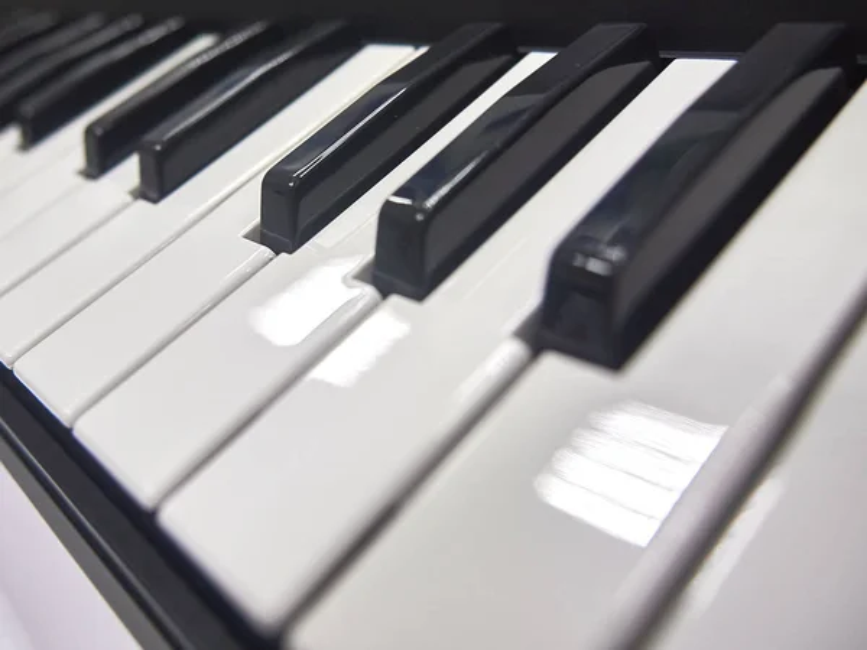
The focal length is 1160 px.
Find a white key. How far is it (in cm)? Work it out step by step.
Location: (380, 408)
Edge pixels: (216, 581), (710, 65)
Size in the image = √((710 − 216)² + (581 − 65)²) = 714 px
Actual size ≈ 10.5 cm
Distance from the camera = focal length × actual size ÷ size in the image = 1160 × 10.5 ÷ 714 = 17.1 cm
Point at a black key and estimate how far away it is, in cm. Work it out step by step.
Location: (691, 192)
Edge pixels: (555, 348), (841, 28)
Size in the image = √((841 − 555)² + (348 − 28)²) = 429 px
Actual size ≈ 6.5 cm
Distance from the camera = focal length × actual size ÷ size in the image = 1160 × 6.5 ÷ 429 = 17.6 cm
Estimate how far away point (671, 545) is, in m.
0.145
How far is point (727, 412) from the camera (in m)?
0.154
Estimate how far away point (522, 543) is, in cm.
15.0
